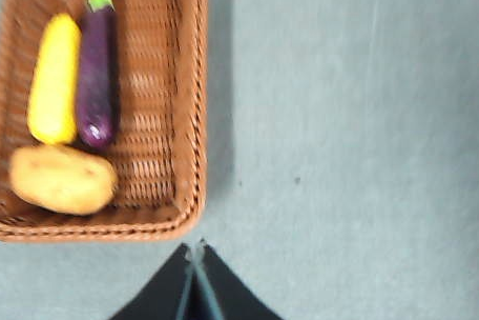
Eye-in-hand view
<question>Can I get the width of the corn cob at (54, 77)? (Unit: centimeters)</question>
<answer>4.2 cm.</answer>
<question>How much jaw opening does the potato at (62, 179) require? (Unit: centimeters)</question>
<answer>5.7 cm.</answer>
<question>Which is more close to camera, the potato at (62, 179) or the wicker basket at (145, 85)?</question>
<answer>The potato.</answer>
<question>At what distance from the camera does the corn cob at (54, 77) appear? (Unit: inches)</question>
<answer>16.9 in.</answer>
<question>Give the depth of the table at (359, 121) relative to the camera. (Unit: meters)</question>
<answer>0.442 m.</answer>
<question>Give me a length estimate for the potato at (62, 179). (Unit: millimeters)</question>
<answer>89 mm.</answer>
